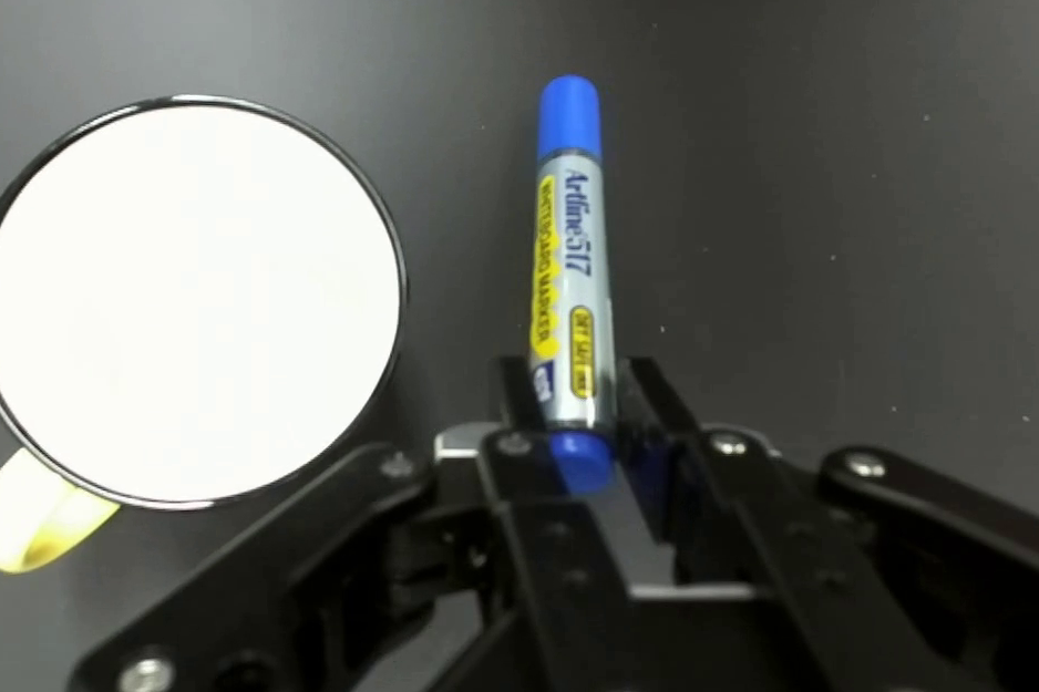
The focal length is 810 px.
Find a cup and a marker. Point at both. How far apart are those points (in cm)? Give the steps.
Cup: at (189, 291), depth ≈ 17.4 cm
Marker: at (574, 341), depth ≈ 18.3 cm
Difference across the image ≈ 8.5 cm
Depth difference = 18.3 - 17.4 = 0.9 cm
Distance = sqrt(difference across the image^2 + depth difference^2) = sqrt(8.5^2 + 0.9^2) = 8.5 cm
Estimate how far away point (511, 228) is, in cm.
28.1
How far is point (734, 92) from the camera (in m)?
0.298
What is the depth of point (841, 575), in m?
0.091
